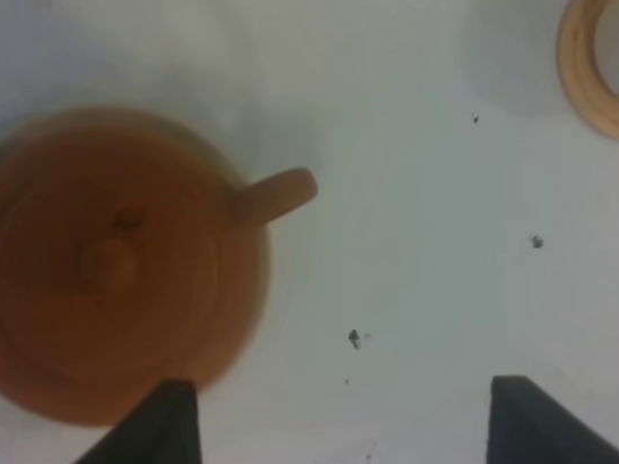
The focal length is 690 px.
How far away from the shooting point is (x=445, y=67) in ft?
0.988

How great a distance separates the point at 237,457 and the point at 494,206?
0.148 m

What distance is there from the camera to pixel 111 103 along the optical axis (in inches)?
10.72

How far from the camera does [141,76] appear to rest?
275 mm

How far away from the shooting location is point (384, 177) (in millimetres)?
291

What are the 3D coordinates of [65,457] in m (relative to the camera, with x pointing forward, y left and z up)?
(0.259, 0.089, -0.082)

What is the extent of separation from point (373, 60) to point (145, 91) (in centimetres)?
9.6

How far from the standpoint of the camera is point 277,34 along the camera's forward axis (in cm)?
28.8

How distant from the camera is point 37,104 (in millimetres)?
266

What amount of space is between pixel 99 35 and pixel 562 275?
0.711ft

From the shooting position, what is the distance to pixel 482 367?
0.291 m

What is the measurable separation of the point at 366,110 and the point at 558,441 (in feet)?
0.705

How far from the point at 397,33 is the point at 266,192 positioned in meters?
0.122

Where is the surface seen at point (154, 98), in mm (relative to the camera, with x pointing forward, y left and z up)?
(276, 61, 53)

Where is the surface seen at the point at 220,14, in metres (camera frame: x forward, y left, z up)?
(0.284, 0.036, 0.089)

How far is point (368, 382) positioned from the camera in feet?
0.924

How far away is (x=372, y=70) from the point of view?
295 mm

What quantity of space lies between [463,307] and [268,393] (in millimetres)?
89
